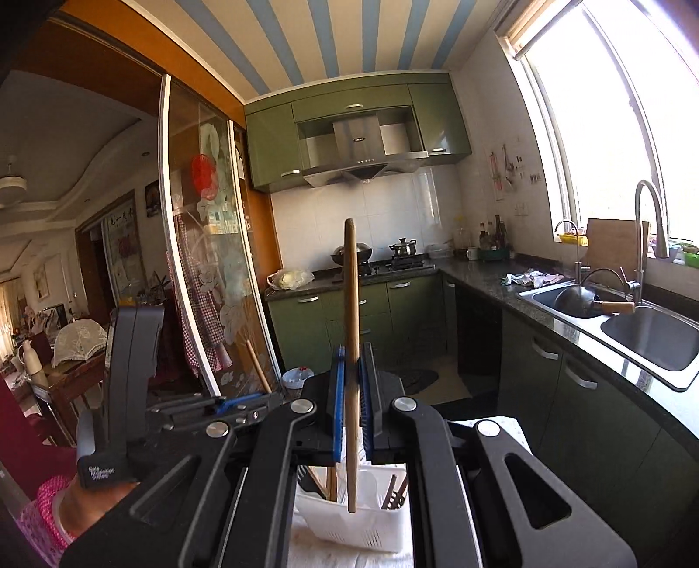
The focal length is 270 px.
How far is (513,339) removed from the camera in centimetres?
86.9

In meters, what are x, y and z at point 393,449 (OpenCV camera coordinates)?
(0.014, 0.048, 0.069)

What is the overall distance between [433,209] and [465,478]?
245.8 centimetres

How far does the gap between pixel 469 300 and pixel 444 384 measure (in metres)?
0.73

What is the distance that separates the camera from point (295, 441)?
0.233 feet

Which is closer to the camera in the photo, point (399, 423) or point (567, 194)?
point (399, 423)

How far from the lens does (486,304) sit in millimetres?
1101

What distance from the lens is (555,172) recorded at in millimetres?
1078

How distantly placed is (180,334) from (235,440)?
69.84 inches

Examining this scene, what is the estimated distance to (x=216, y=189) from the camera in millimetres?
1424

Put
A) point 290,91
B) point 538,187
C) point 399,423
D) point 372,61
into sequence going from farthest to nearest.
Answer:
point 290,91, point 372,61, point 538,187, point 399,423

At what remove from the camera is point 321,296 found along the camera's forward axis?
6.226 ft

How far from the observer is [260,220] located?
2073 millimetres

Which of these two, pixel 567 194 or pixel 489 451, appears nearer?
pixel 489 451

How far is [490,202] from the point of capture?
1802 millimetres

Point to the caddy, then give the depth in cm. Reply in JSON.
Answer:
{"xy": [358, 520], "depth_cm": 21.9}

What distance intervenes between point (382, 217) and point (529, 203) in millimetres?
1276

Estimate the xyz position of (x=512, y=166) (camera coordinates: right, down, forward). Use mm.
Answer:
(1080, -797, 1385)
